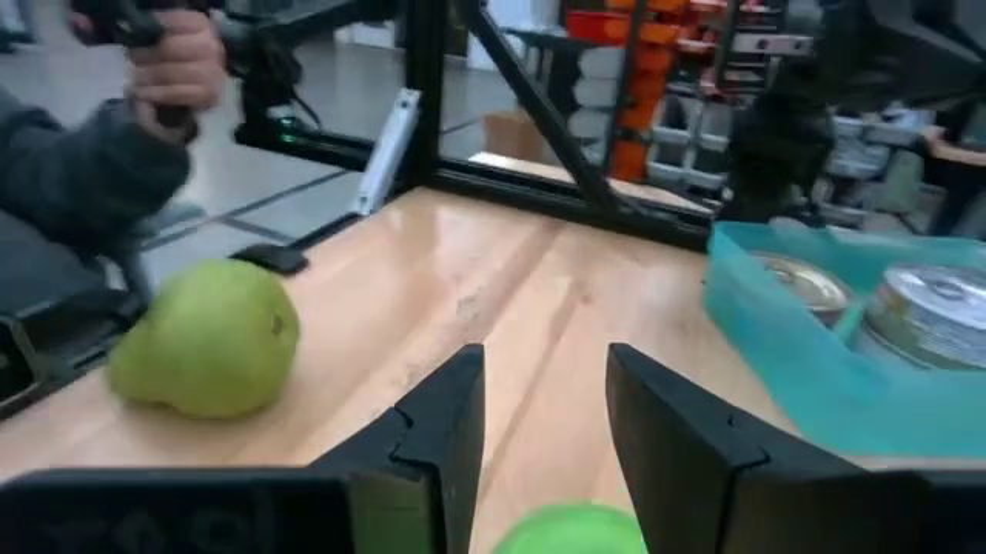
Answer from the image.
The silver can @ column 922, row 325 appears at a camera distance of 30.3cm.
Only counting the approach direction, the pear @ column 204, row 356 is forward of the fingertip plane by 10.4cm.
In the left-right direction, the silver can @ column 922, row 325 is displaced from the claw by 25.0cm right.
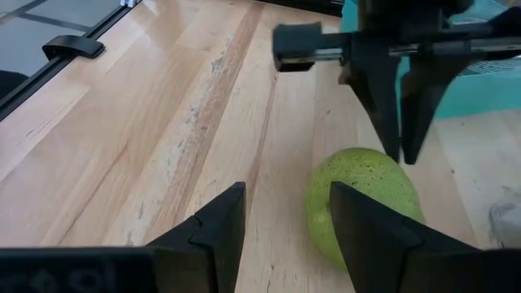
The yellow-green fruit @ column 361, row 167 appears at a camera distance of 16.6cm.
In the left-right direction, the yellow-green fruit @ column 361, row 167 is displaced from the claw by 5.2cm right.
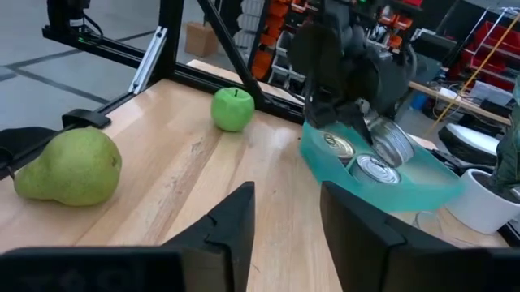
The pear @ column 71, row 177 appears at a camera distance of 24.5cm.
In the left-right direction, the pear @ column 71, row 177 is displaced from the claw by 18.9cm left.
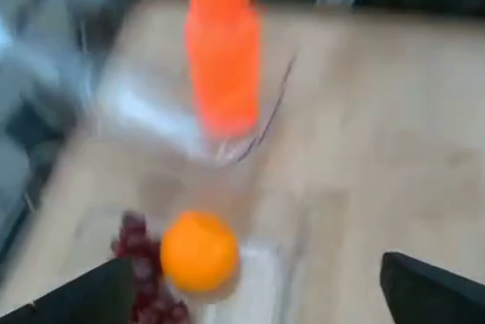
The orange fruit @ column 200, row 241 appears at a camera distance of 33.5cm.
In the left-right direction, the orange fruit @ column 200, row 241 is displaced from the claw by 3.1cm left.
